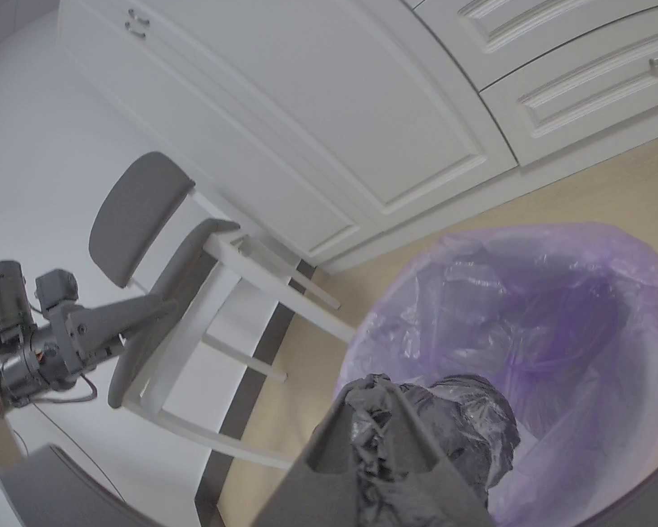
[INFO] extra camera distance the point at (419, 187) compared to the point at (223, 449) (cm): 14.2
[INFO] extra camera distance the point at (187, 390) compared to the point at (410, 77) (cm): 41.7
[INFO] extra camera distance the point at (202, 123) compared to the point at (189, 345) (cm): 25.4
[INFO] the point at (186, 288) z-depth (cm): 31.1
[INFO] distance from the point at (186, 288) to the point at (202, 123) (cm): 54.0
